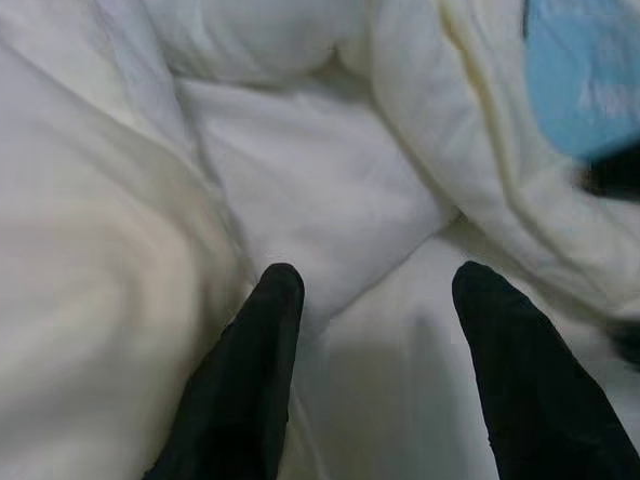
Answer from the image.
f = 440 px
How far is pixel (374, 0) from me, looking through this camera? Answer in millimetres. Pixel (374, 0) sits 143 millimetres from the camera.
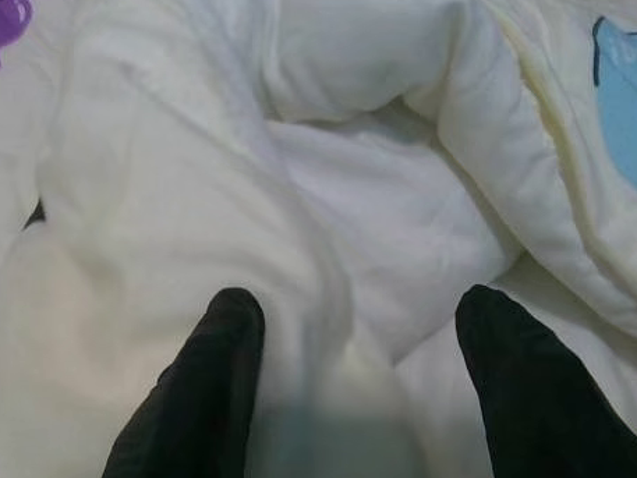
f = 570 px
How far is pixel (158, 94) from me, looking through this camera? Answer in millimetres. Pixel (158, 94) sits 154 millimetres from the camera.
